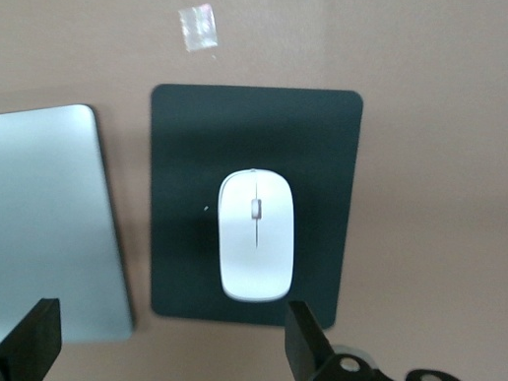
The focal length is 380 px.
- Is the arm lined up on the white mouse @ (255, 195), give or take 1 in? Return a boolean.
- false
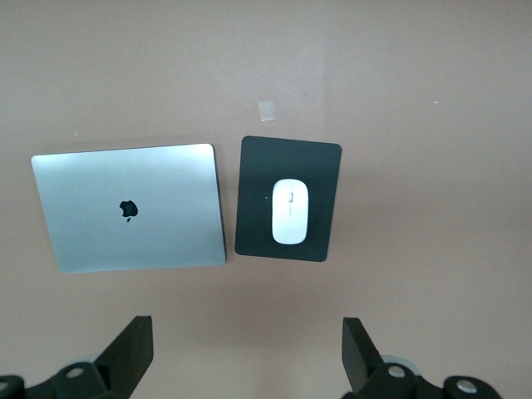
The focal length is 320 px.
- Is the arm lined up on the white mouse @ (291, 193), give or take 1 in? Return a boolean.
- false
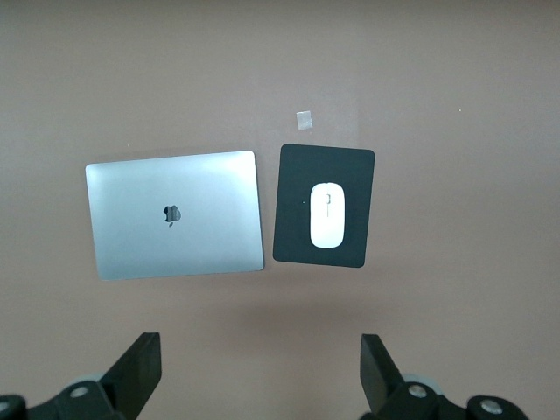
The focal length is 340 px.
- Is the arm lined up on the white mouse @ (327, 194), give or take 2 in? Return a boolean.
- false
